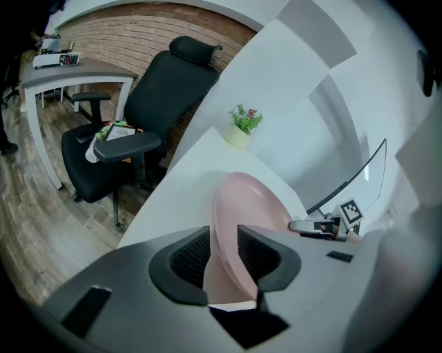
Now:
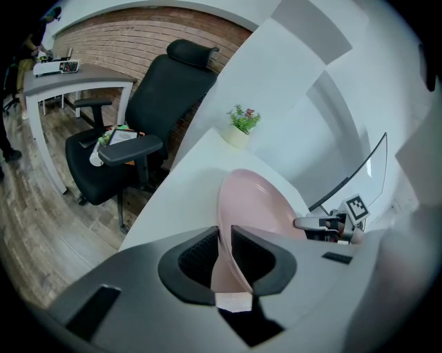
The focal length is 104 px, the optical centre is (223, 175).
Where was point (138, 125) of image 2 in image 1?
[136, 122]
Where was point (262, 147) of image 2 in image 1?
[263, 148]
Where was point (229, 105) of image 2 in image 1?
[231, 104]
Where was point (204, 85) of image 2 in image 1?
[205, 83]
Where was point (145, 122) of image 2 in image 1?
[144, 119]
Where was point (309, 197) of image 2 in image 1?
[308, 200]
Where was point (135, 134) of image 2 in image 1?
[132, 130]
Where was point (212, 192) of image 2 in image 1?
[212, 194]
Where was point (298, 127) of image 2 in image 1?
[298, 130]
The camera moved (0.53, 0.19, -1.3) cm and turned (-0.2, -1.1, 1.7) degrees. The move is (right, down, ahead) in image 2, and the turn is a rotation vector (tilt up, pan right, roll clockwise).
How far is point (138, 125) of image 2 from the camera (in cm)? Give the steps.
In image 1: (136, 122)
Lens distortion: too large to triangulate
Estimated depth ≈ 51.1 cm
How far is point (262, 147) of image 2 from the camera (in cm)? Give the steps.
In image 1: (263, 148)
Lens distortion: small
With the camera's turn undone = (263, 148) rotated by (0.2, 1.1, -1.7) degrees = (265, 146)
Disparity in x = 265 - 262 = 3 px, too small to triangulate
Estimated depth ≈ 59.5 cm
